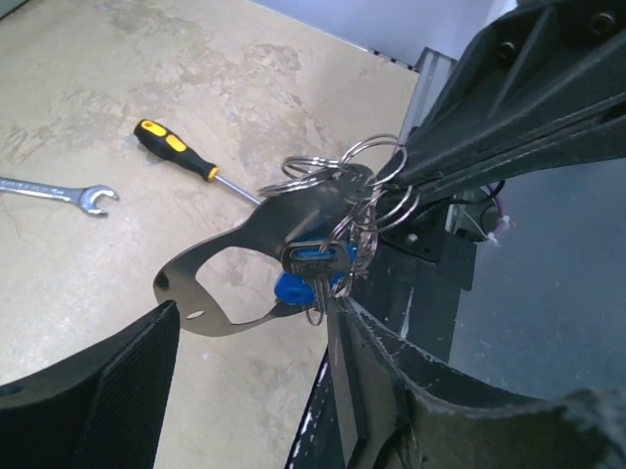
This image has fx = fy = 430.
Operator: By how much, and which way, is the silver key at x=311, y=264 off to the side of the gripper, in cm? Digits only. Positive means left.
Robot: -2
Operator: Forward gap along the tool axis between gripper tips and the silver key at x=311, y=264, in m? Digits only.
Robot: 0.01
